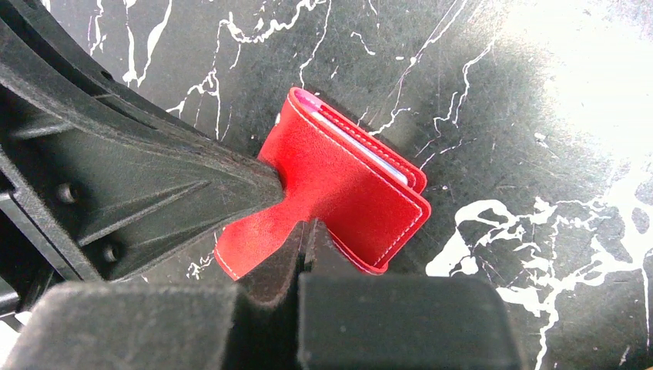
Compute the depth of the spot at (239, 179) in camera coordinates. Answer in cm.
13.8 centimeters
How far does the camera sit from the spot at (50, 257), in cm?
11.2 centimeters
In the actual world, the spot at (522, 173) is how far from the spot at (637, 73), in cm?
4.4 centimeters
Give the depth of the spot at (65, 233) relative to the camera. Answer in cm.
10.8 centimeters
Work out how far the spot at (637, 73) is from the camera's viewpoint. Answer in cm.
10.3 centimeters
Straight-line distance, the spot at (50, 257) to the spot at (239, 179), in cm?
6.9 centimeters
What depth would a depth sensor at the camera report for the spot at (483, 170), in cm?
13.1 centimeters
Estimate how far from the lens the spot at (489, 149) is. Answer in cm.
12.8 centimeters
